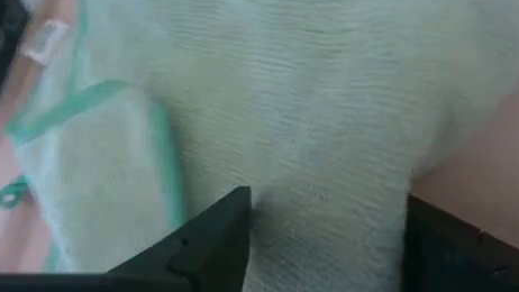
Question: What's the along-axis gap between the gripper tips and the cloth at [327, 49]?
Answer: 0.023 meters

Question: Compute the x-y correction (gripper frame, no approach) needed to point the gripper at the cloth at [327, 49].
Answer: right 0.005 meters and up 0.040 meters

